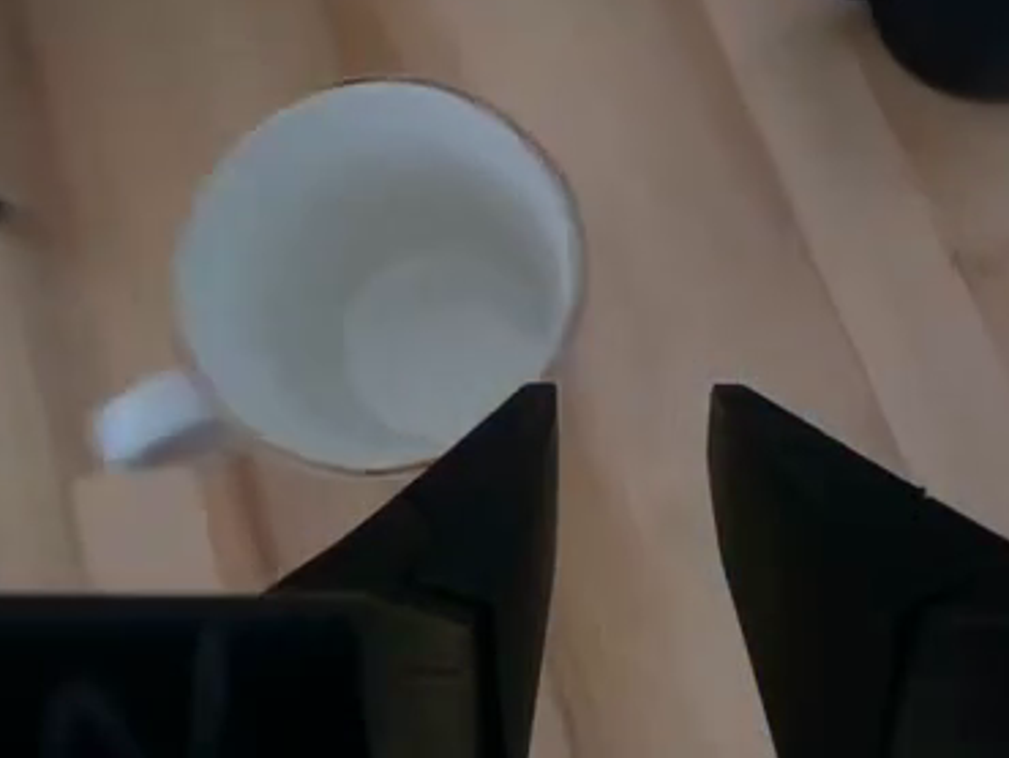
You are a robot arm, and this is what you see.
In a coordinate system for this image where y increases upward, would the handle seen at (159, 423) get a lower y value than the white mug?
yes

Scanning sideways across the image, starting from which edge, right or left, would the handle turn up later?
right

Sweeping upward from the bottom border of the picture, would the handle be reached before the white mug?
yes

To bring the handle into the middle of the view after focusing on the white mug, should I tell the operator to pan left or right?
left

